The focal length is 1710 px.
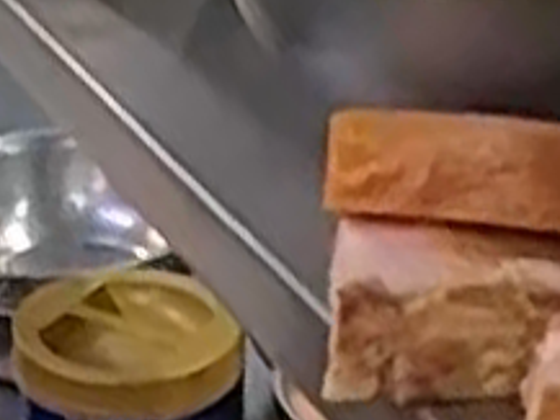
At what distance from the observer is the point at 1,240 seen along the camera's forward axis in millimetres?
1381

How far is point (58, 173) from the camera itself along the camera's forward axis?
140.3 centimetres

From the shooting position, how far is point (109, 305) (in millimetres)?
1097

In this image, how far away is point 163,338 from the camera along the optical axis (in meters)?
1.090

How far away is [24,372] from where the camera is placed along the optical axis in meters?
1.094

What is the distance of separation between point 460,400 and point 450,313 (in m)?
0.020

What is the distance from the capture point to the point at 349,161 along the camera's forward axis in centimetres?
42.1

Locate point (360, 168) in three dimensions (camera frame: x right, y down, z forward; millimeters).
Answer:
(19, -10, 419)

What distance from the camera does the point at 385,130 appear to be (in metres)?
0.421

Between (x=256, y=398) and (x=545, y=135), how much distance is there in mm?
861

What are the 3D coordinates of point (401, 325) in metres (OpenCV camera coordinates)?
(0.027, 0.027, 0.396)

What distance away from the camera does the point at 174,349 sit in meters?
1.082

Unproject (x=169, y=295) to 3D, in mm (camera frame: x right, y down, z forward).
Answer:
(-71, 55, 1108)

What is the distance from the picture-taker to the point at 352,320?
394mm

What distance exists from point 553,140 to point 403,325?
0.064 m

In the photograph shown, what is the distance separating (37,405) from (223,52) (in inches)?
15.08
